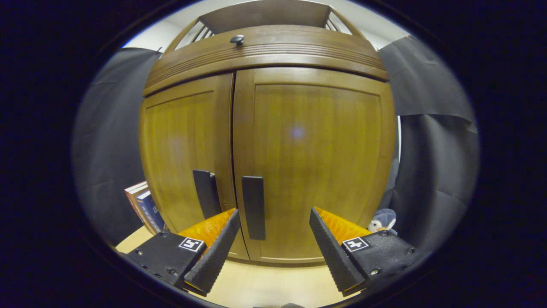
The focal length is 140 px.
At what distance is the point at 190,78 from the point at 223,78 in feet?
0.264

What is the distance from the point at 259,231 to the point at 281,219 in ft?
0.165

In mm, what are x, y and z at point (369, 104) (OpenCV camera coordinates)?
(157, -100, 169)

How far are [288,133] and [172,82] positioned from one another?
27.3 centimetres

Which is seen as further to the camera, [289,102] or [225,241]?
[289,102]

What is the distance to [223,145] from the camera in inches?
8.28

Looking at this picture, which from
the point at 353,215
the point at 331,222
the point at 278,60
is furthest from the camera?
the point at 353,215

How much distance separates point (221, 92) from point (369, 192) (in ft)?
1.095

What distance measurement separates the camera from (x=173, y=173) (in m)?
0.233

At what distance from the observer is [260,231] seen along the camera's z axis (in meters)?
0.213

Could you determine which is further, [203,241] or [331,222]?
[331,222]

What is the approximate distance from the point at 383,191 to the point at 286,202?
196 mm

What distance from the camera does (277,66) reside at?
174mm

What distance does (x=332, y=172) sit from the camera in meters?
0.203

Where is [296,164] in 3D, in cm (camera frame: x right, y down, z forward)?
(3.4, 1.3, 20.6)

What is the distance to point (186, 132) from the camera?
0.692 feet

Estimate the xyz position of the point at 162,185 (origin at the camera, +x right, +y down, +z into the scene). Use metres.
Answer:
(-0.277, 0.079, 0.245)

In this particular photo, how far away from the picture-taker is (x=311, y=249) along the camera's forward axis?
0.857ft

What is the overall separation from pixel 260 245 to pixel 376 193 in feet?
0.965

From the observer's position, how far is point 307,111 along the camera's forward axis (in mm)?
186

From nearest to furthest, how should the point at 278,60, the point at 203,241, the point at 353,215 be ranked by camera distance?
the point at 203,241, the point at 278,60, the point at 353,215

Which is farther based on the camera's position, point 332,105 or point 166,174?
point 166,174

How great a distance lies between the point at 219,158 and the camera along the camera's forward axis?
0.216 metres
